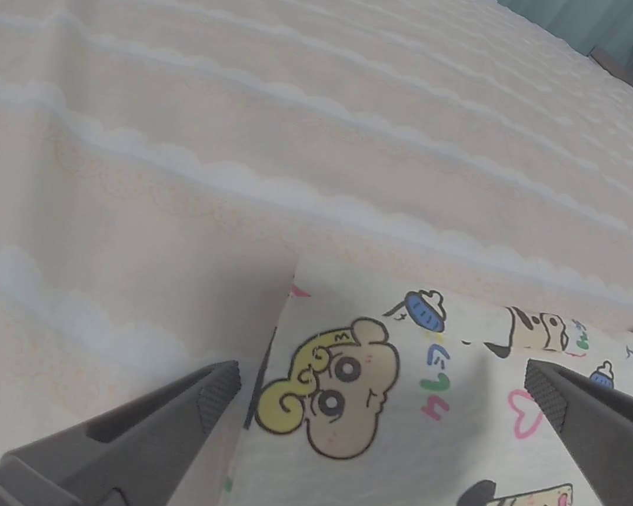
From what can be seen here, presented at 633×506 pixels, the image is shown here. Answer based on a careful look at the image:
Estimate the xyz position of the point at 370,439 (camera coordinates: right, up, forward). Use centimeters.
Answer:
(1.4, -5.8, 8.7)

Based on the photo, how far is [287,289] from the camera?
114 mm

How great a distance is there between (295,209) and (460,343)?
0.087 metres

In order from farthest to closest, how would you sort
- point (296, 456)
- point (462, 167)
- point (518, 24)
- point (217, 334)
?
point (518, 24)
point (462, 167)
point (217, 334)
point (296, 456)

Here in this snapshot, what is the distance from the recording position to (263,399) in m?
0.087

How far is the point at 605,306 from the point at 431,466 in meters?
0.160

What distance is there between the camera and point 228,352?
99mm

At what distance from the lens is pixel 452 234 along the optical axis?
14.3 cm

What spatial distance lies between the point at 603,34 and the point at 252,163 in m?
1.707

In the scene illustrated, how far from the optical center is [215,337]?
0.101 metres

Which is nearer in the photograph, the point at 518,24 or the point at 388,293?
the point at 388,293

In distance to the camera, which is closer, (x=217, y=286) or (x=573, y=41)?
(x=217, y=286)

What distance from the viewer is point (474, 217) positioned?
0.502 ft

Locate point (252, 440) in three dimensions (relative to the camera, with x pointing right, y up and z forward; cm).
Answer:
(-2.0, -5.3, 8.2)

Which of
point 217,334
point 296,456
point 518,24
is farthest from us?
point 518,24

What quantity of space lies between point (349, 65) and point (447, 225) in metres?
0.146

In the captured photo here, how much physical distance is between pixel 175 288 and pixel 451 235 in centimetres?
12.4

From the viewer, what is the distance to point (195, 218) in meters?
0.121

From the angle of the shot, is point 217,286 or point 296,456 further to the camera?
point 217,286

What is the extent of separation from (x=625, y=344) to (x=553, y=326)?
75mm

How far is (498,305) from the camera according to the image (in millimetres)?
127

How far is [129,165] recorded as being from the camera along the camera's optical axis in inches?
4.96

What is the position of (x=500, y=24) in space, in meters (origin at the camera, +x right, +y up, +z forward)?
(0.352, 0.459, 0.431)
